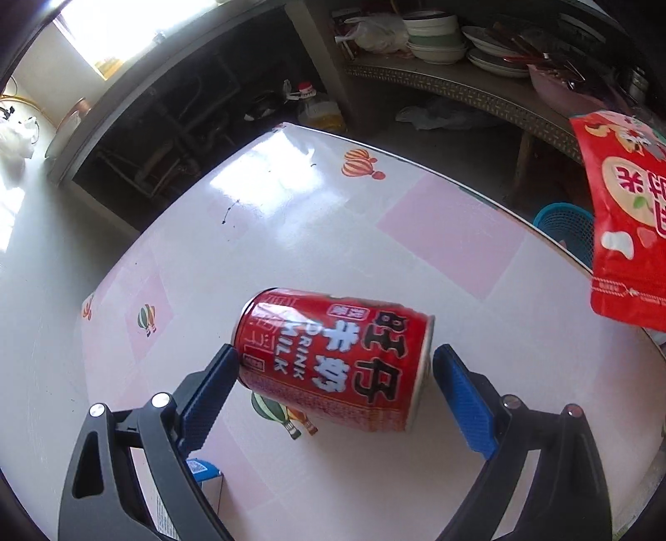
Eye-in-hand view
Find a red milk-drink can and give the pixel. (337,357)
Depth reading at point (420,366) in inches? 3.3
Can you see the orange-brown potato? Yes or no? No
Can you measure point (341,257) to the pink-and-white table at pixel (291,217) in inches? 2.6
Along the viewing direction, how far away is point (210,242) in inches? 9.5
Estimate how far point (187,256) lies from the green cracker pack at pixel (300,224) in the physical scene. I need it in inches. No green cracker pack in this image
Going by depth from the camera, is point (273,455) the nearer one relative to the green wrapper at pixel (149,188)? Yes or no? Not visible
